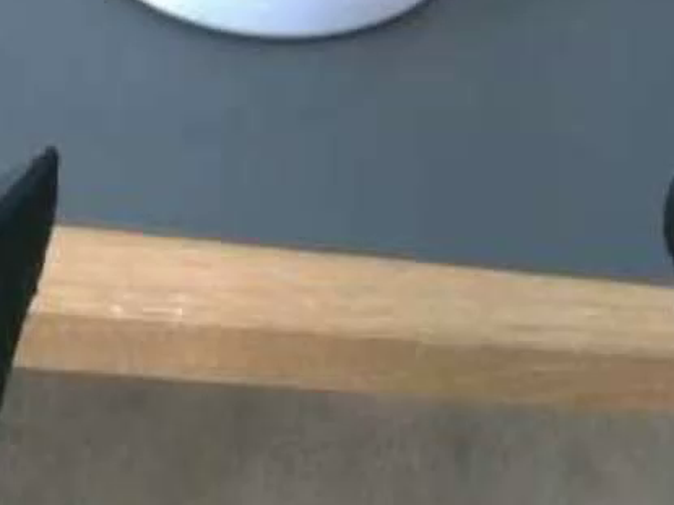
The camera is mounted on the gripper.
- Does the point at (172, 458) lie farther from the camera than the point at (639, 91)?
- yes
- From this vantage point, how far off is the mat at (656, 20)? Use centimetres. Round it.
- about 36 cm
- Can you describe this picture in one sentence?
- Dark gripper tips at the left and right edges frame a grey-blue surface with a light wooden edge, with part of a white rounded object at the top and a blurry grey-brown area below.
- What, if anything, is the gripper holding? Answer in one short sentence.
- The gripper isn't holding anything.
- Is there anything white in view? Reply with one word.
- Yes
